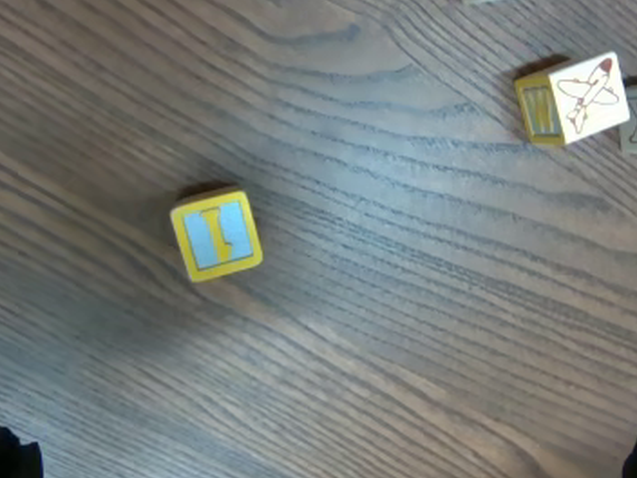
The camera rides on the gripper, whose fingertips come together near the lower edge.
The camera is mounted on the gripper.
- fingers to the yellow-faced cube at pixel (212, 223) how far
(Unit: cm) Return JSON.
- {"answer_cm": 14.1}
